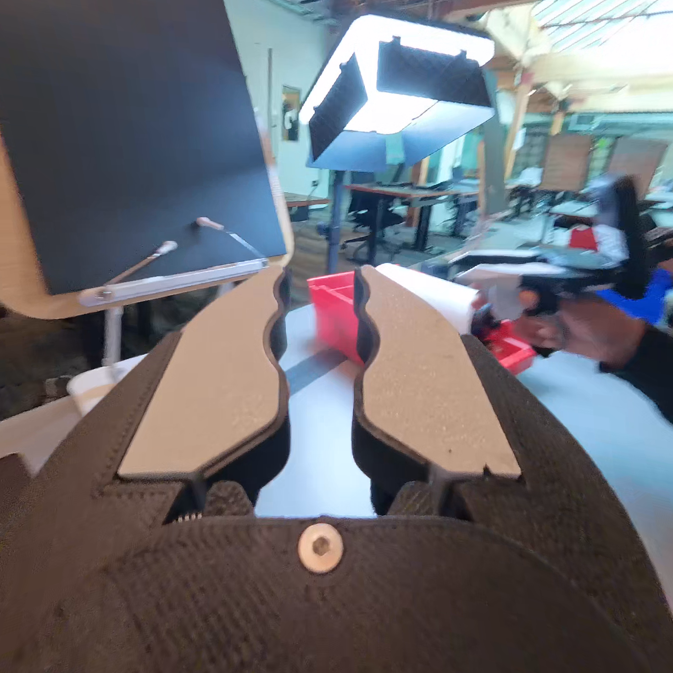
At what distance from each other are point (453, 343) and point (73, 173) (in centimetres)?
39.7

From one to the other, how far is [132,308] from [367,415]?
8.076 feet

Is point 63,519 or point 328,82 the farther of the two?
point 328,82

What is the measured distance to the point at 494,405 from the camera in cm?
7.9

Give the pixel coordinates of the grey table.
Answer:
(597,451)

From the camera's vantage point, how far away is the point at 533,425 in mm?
75

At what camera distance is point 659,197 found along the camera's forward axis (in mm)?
3235

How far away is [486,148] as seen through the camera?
1.026 m

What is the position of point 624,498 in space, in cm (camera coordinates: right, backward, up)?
(28.2, -39.6, -15.5)

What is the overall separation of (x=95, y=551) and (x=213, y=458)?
0.020 m

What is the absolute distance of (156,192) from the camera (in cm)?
38.2

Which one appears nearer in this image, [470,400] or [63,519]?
[63,519]

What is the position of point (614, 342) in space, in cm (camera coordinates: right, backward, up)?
(27.5, -38.0, -0.2)

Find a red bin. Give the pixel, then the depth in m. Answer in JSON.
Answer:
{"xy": [331, 312], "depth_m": 0.584}

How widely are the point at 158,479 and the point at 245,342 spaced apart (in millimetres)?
36

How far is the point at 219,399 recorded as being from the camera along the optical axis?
0.077 m

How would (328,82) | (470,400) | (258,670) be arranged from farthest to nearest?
(328,82), (470,400), (258,670)

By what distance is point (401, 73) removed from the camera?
42.3cm

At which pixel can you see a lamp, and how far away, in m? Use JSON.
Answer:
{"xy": [397, 88], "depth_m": 0.421}

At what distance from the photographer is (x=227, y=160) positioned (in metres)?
0.446
